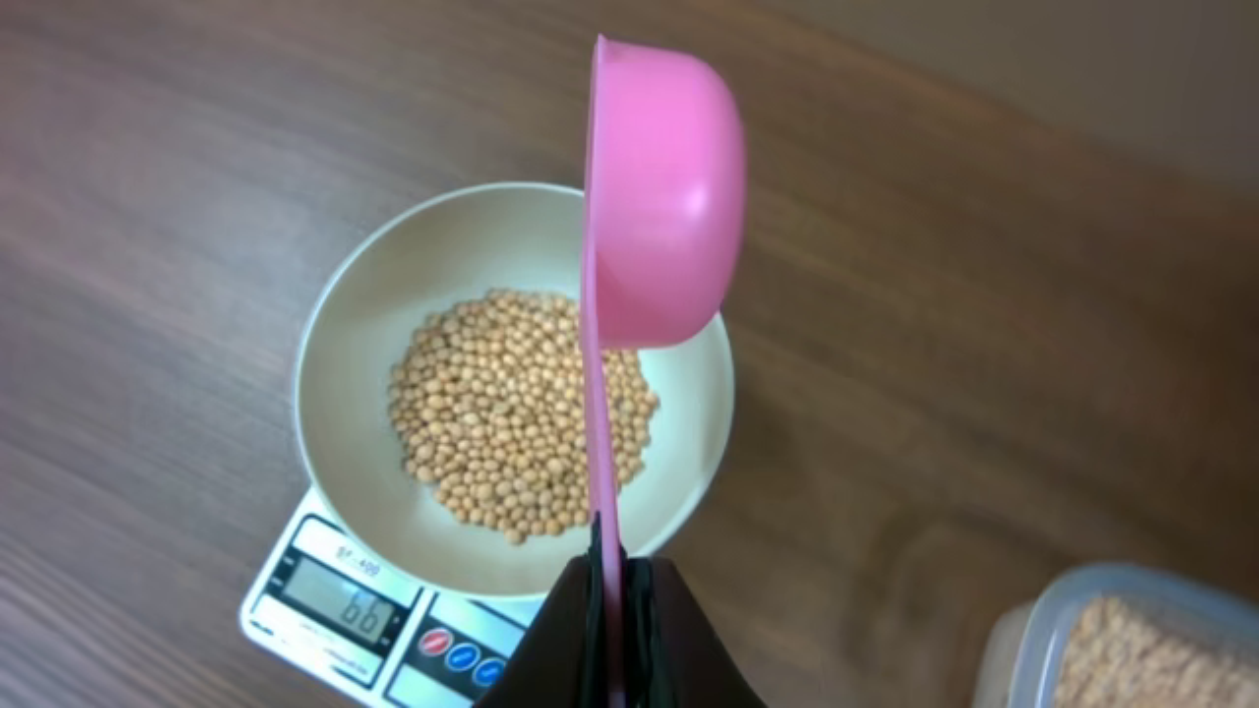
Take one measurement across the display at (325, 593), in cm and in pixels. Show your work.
Real size ~ 4.9 cm
Opposite edges: (293, 575), (384, 625)
Size in the image = sqrt((384 - 293)**2 + (625 - 575)**2) = 104 px
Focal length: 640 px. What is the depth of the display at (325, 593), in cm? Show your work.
Depth = focal length * real size / size in the image = 640 * 4.9 / 104 = 30.2 cm
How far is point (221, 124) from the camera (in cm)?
39.4
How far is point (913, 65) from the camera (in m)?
0.433
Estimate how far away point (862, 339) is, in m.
0.366
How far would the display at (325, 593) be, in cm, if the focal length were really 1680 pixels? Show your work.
Depth = focal length * real size / size in the image = 1680 * 4.9 / 104 = 79.2 cm
